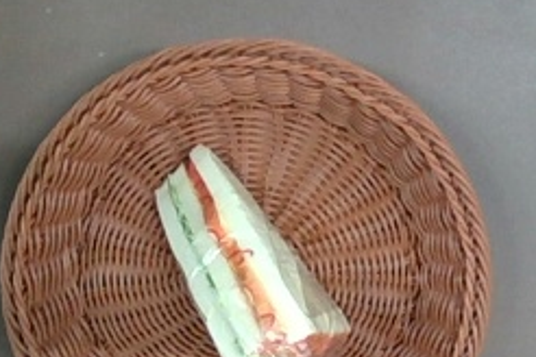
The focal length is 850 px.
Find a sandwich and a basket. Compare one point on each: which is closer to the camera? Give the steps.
Sandwich: pixel (242, 271), depth: about 45.5 cm
Basket: pixel (86, 345), depth: about 54.7 cm
Depths: 45.5 < 54.7
Answer: sandwich
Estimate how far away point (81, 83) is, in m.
0.537
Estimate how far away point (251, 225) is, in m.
0.472
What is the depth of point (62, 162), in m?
0.495
